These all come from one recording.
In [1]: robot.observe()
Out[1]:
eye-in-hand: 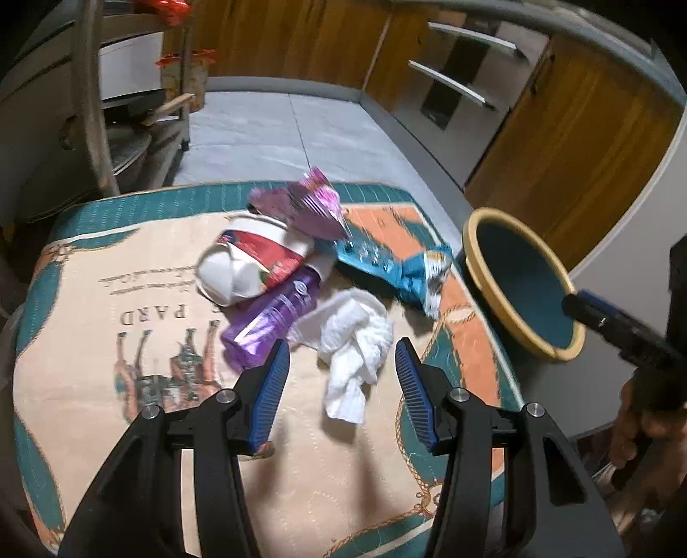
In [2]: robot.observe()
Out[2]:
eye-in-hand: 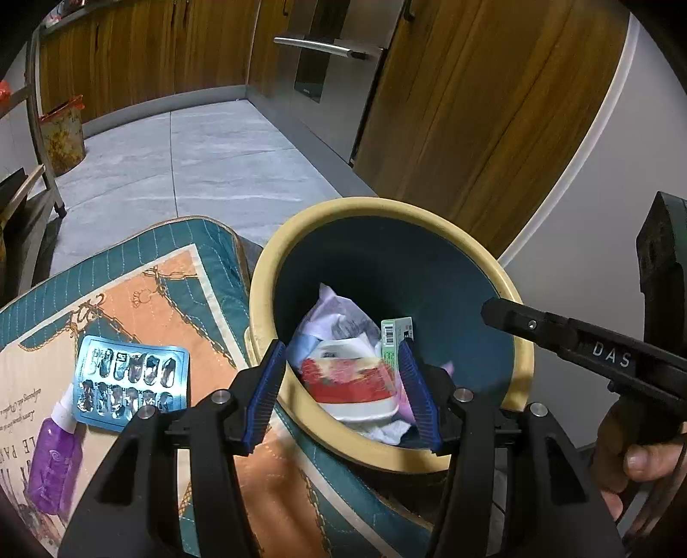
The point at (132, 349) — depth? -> 144 mm
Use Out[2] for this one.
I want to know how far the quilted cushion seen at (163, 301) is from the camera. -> 179 mm
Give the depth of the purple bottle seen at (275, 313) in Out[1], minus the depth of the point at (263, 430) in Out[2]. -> 101 mm
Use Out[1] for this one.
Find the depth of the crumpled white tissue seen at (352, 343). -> 178 mm
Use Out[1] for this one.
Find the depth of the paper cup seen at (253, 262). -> 186 mm
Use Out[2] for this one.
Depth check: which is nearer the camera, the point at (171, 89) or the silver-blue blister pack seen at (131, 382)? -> the silver-blue blister pack seen at (131, 382)
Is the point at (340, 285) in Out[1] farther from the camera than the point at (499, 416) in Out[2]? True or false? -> true
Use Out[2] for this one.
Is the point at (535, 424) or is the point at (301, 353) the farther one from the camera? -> the point at (301, 353)
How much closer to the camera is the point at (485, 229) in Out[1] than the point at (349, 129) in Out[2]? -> 207 mm
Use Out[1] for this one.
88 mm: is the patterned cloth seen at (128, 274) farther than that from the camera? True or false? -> true
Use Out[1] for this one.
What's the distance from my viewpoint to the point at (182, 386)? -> 152 mm
